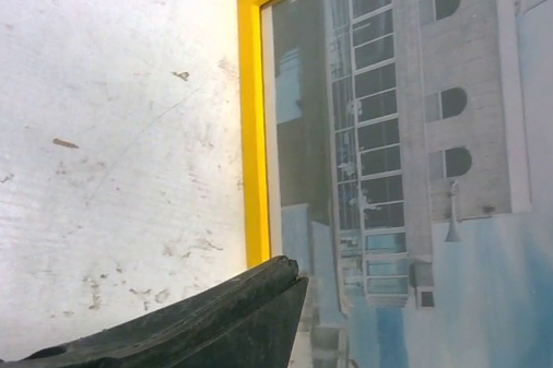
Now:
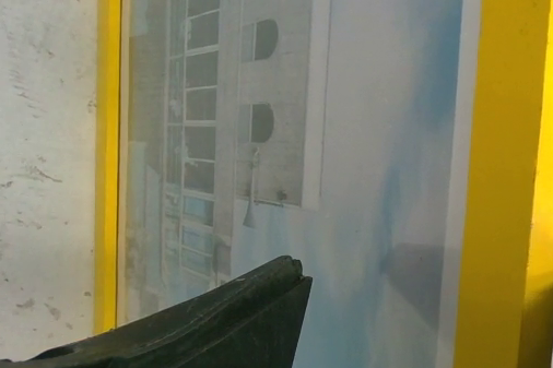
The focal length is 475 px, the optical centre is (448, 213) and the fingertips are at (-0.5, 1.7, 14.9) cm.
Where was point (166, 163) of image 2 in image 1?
[338, 214]
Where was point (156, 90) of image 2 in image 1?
[319, 159]
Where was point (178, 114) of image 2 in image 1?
[351, 172]
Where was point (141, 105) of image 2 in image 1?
[297, 174]
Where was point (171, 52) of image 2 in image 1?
[336, 127]
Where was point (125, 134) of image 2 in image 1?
[276, 202]
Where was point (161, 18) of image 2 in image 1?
[320, 103]
